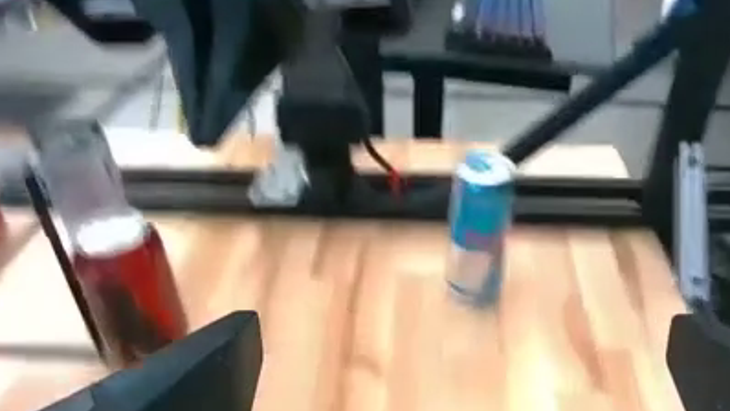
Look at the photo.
Along the gripper's pointing direction, how far is the fingertip plane from the silver-and-blue can at (x=477, y=210) in metres? A rough figure will do.
0.37m
How far across, left or right, is the silver-and-blue can at (x=477, y=210) from the jaws in metres? A rough figure will do.
right: 0.04m
Could you work out how far sideways the hand has to go to line up with the red can at (x=120, y=254) in metres? A rough figure will do.
left: 0.22m
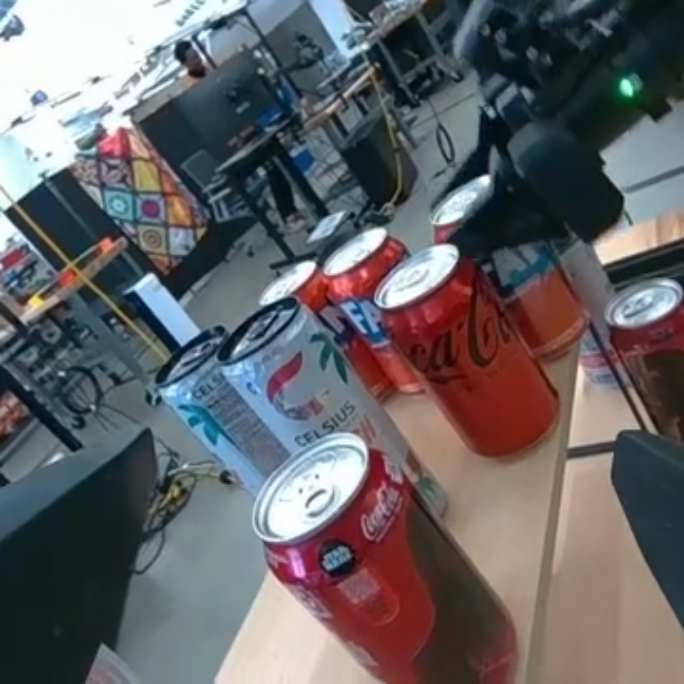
Along the gripper's pointing direction, how far is the fingertip plane from the dark red can at (x=664, y=342) in metres? A rough figure will do.
0.31m
How far across, left or right, is the silver can at (x=289, y=371) from the jaws in metres? A rough figure will do.
left: 0.03m
Could you work out how far sideways the hand has to go to line up with the dark red can at (x=664, y=342) in metres? A rough figure will do.
right: 0.22m
